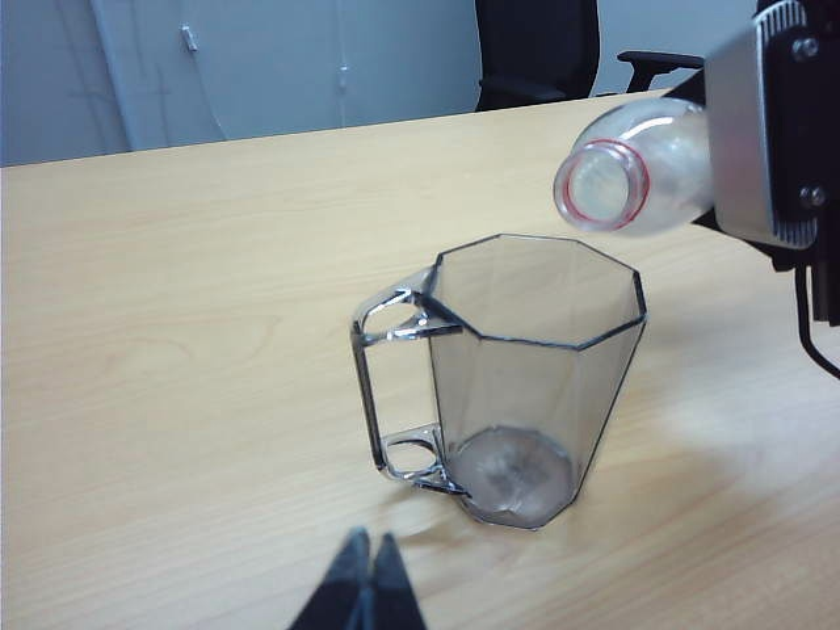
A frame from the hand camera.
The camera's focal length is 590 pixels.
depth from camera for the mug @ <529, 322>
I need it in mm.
256mm
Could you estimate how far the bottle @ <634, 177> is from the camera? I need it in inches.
8.5in
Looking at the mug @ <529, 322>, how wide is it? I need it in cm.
9.9cm
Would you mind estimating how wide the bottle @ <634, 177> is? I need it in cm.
5.7cm
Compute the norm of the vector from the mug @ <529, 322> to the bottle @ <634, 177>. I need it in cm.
7.3cm
